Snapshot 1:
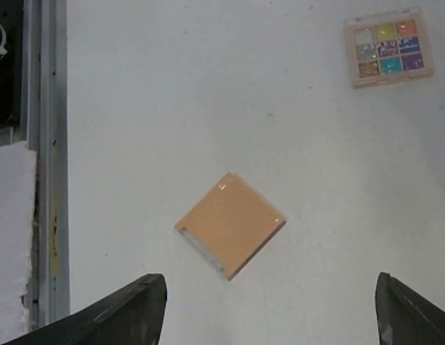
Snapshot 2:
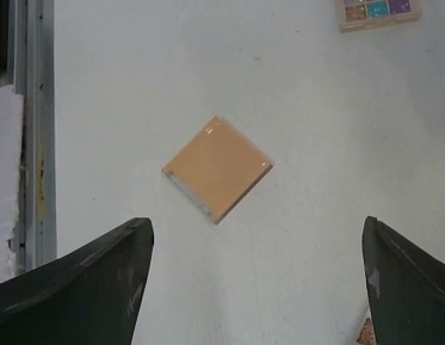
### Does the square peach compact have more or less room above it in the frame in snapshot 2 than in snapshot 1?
Less

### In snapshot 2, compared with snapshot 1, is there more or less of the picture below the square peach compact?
More

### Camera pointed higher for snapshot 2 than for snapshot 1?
No

